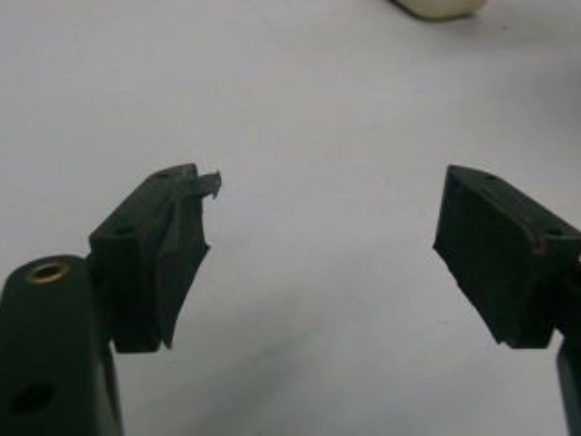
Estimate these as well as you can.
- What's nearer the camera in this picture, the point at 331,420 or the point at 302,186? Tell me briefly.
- It looks like the point at 331,420 is nearer.
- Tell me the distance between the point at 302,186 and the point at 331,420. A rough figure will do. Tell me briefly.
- I get 99mm.
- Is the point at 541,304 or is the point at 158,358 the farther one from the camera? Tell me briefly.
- Farther: the point at 158,358
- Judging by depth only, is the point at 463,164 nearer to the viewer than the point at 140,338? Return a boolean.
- False
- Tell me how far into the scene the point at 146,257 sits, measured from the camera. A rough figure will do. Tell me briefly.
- Close to 75mm.
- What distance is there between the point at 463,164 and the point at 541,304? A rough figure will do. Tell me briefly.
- Close to 146mm.
